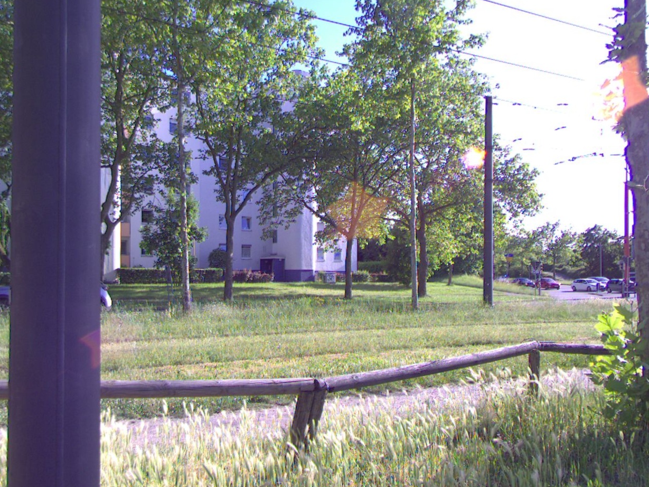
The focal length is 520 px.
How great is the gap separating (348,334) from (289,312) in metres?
3.61

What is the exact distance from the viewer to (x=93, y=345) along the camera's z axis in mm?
8700

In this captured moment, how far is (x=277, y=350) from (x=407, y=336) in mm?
3246

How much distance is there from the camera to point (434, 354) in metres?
8.71

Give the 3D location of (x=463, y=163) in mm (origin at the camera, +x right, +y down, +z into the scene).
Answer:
(7774, -4331, 30996)

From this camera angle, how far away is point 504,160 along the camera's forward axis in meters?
34.4

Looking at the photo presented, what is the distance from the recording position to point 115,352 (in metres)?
7.49

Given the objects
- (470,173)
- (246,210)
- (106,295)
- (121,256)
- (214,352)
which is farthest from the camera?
(246,210)

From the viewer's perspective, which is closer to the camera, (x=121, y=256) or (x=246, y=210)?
(x=121, y=256)

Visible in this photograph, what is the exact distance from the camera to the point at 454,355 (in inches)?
313

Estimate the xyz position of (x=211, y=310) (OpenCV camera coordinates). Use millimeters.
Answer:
(-3307, 1872, 14832)

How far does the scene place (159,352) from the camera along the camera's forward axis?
7865 mm

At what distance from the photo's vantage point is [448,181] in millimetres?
31657

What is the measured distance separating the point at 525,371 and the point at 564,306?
13.5m

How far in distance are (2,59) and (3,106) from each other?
170 millimetres

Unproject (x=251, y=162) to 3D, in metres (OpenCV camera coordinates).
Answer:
(-4.13, -4.34, 28.94)

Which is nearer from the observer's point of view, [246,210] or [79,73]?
[79,73]

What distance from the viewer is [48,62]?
5.69 ft

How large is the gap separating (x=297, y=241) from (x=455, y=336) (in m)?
41.2

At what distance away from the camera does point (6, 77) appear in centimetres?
171

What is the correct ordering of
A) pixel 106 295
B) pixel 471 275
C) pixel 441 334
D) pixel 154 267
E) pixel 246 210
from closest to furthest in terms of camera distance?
pixel 441 334, pixel 106 295, pixel 154 267, pixel 246 210, pixel 471 275

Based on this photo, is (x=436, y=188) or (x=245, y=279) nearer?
(x=436, y=188)

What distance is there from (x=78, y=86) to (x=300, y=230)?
1979 inches
